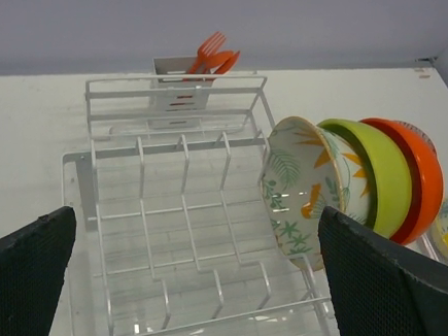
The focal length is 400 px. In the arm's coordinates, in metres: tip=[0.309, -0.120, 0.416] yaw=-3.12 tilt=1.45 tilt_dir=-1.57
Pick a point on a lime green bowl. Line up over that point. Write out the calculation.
Lime green bowl: at (385, 165)
Spot straight below the gripper: (154, 331)
Error right in the picture: about 0.145 m
Error up in the picture: about 0.097 m
Picture right, in the arm's axes = (cos(yaw), sin(yaw)) = (cos(-3.12), sin(-3.12)) = (-1.000, -0.022)
Picture up, in the arm's axes = (-sin(yaw), cos(yaw)) = (0.022, -1.000)
Move = error right * picture right + error up * picture up = 0.145 * (-1.000, -0.022) + 0.097 * (0.022, -1.000) = (-0.143, -0.100) m
Goal = tip + move = (0.309, -0.120) + (-0.143, -0.100) = (0.166, -0.220) m
Length of the move = sqrt((-0.143)^2 + (-0.100)^2) = 0.174 m
Lined up to begin with (within 0.02 m)? 0.174 >= 0.02, so no
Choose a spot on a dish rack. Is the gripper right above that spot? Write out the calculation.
Dish rack: at (211, 324)
Spot straight below the gripper: (154, 331)
Error right in the picture: about 0.042 m
Error up in the picture: about 0.010 m
Picture right, in the arm's axes = (cos(yaw), sin(yaw)) = (cos(-3.12), sin(-3.12)) = (-1.000, -0.022)
Picture up, in the arm's axes = (-sin(yaw), cos(yaw)) = (0.022, -1.000)
Move = error right * picture right + error up * picture up = 0.042 * (-1.000, -0.022) + 0.010 * (0.022, -1.000) = (-0.042, -0.011) m
Goal = tip + move = (0.309, -0.120) + (-0.042, -0.011) = (0.267, -0.131) m
Length of the move = sqrt((-0.042)^2 + (-0.011)^2) = 0.043 m
Lined up (within 0.02 m)? 0.043 >= 0.02, so no
